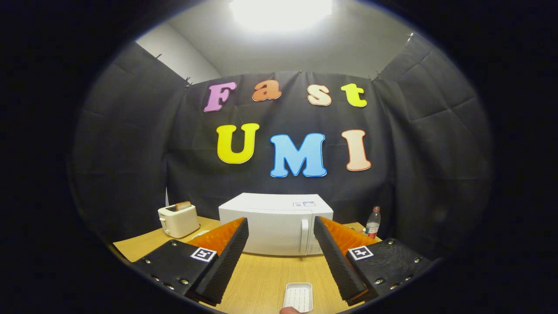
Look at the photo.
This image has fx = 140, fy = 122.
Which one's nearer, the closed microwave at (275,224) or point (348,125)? closed microwave at (275,224)
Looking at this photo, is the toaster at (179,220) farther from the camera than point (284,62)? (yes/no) No
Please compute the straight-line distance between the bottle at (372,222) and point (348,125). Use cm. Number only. 70.9
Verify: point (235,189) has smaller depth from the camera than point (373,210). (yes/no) No
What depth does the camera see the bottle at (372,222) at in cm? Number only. 45.1
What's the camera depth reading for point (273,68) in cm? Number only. 194.5
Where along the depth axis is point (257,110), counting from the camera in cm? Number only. 96.5
